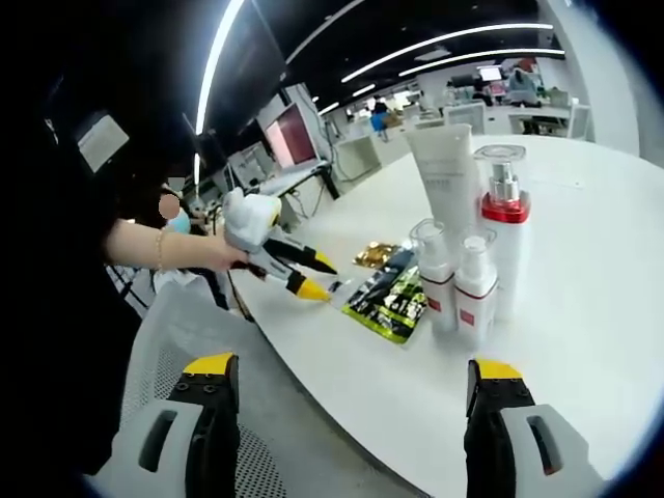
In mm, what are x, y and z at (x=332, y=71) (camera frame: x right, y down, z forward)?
(-280, -4025, 3414)

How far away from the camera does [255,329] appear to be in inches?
13.79

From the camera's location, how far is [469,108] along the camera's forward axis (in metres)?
1.268

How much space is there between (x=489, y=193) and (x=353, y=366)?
21.4 cm

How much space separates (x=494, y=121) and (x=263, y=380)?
2479 mm

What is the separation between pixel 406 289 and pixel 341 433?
19.1 centimetres

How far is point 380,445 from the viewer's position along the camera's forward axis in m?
0.138

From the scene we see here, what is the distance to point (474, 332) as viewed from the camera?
158 millimetres

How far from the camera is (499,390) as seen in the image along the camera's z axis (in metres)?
0.063

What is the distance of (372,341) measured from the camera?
9.42 inches

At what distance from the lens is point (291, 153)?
77.6cm

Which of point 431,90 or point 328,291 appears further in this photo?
point 431,90

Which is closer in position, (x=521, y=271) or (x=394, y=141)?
(x=521, y=271)

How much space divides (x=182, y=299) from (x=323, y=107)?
17.607 ft

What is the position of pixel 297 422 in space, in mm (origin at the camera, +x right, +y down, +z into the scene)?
(-52, 177, 184)

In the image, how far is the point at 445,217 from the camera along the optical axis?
0.565 ft

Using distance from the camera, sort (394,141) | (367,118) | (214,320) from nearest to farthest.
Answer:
(214,320)
(394,141)
(367,118)

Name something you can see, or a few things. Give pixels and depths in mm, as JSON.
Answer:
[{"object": "red-collared bottle", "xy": [506, 228], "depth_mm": 125}, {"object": "tube", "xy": [447, 182], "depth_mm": 151}]
